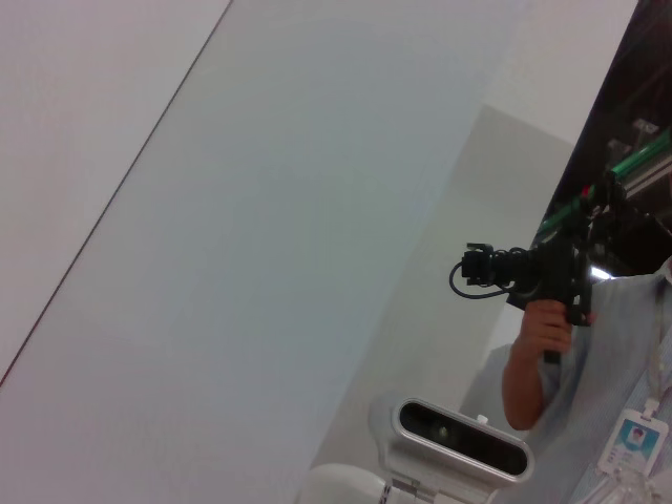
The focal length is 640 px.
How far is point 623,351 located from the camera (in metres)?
1.009

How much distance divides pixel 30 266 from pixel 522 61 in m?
1.706

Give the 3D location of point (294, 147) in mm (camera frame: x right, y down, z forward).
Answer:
(-46, -145, 857)

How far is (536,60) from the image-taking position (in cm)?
201.2

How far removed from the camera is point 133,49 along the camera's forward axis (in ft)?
2.332

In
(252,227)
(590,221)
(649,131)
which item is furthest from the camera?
(649,131)

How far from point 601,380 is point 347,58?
2.068 ft

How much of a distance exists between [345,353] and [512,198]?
125.0 cm

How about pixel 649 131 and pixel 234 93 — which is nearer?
pixel 234 93

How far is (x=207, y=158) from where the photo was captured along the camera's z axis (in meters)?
0.846

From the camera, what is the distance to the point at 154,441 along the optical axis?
0.766 meters

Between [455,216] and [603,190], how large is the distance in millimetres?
676

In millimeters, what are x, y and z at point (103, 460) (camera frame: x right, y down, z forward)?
(-264, 241, 757)

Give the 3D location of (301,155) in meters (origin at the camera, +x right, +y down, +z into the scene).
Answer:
(-0.036, -0.133, 0.856)

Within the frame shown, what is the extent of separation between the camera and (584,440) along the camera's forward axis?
986 mm

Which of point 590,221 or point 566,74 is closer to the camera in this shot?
point 590,221

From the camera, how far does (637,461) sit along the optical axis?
0.921 meters

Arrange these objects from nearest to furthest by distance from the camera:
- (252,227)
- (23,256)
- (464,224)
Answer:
(23,256), (252,227), (464,224)

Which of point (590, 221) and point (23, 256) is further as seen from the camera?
point (590, 221)

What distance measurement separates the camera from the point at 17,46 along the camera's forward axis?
52.8cm

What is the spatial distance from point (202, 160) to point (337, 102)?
20.0cm

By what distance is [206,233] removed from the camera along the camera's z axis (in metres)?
0.825

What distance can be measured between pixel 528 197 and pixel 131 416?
4.777 ft
